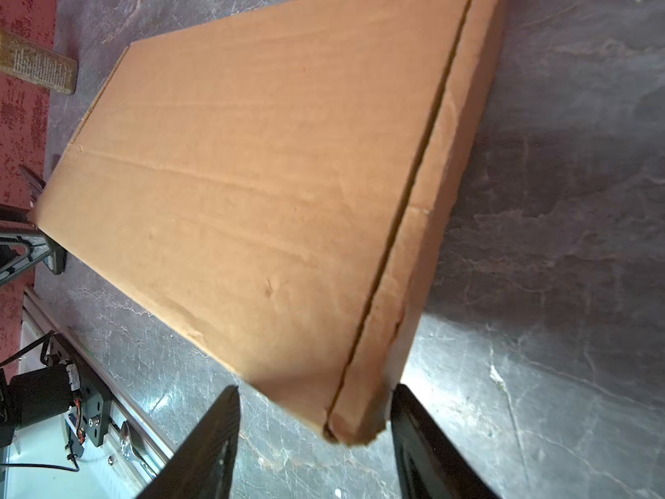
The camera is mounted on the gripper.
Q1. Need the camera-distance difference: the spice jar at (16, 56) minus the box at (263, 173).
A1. ~23.3 cm

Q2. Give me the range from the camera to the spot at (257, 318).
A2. ~9.3 cm

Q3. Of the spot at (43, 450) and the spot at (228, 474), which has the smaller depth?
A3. The spot at (228, 474)

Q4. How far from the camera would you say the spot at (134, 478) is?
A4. ~31.2 cm

